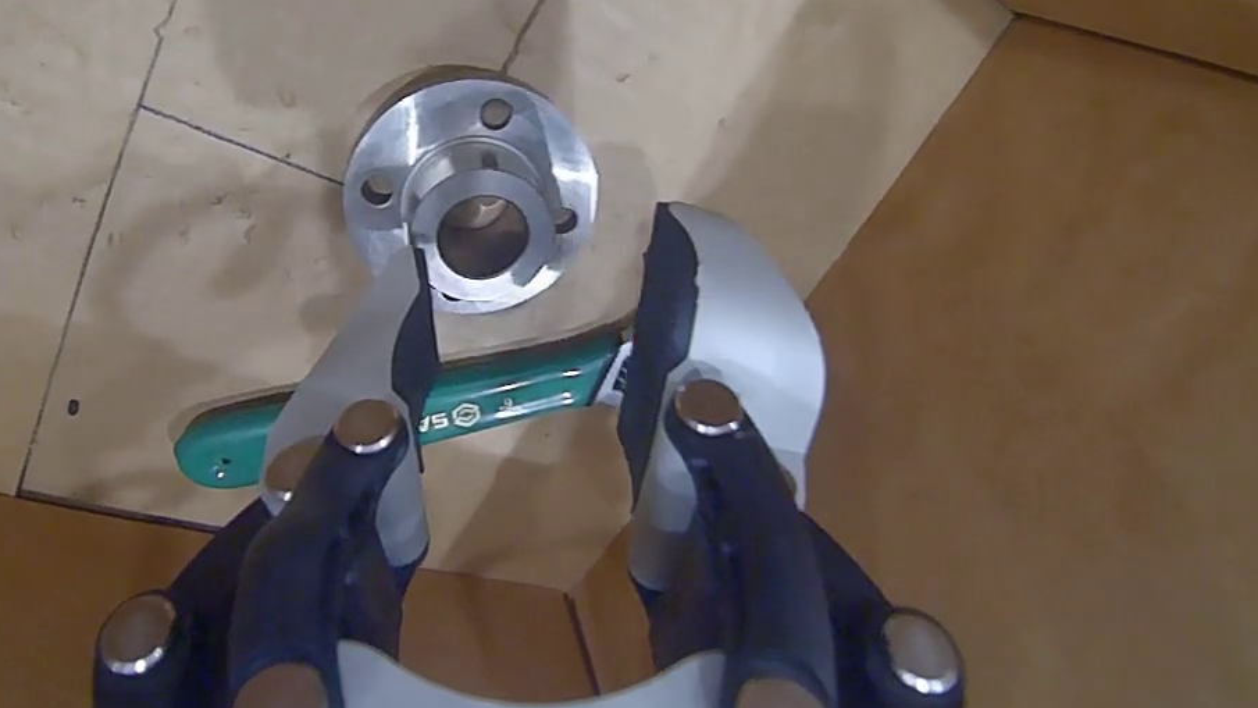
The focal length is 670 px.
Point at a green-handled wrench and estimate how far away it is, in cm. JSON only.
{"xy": [494, 388], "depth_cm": 17.3}
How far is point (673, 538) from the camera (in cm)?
8.4
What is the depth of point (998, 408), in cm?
13.8
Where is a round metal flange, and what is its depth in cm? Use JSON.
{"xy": [469, 169], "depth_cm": 13.7}
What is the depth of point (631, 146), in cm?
16.1
